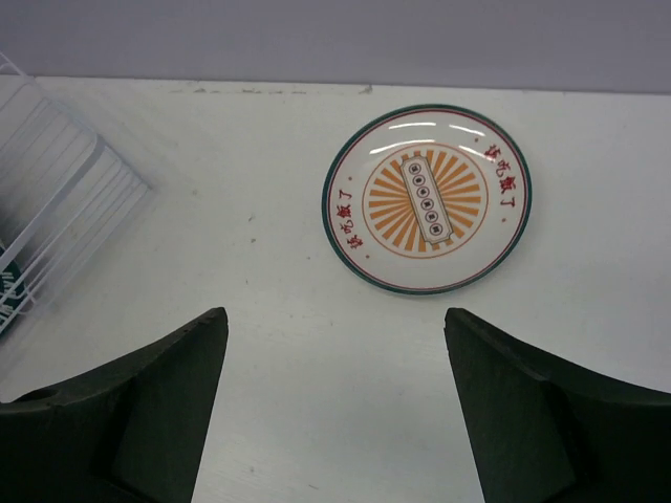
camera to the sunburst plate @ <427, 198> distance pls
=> 40.3 cm
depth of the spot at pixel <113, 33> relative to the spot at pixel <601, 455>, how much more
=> 43.9 cm
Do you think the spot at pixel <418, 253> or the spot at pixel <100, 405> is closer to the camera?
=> the spot at pixel <100, 405>
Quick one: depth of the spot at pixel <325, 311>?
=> 41.0 cm
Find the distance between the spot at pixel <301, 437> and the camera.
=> 38.1 cm
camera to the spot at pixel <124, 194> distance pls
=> 52.9 cm
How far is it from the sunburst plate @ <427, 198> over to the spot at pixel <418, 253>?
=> 5.6 cm
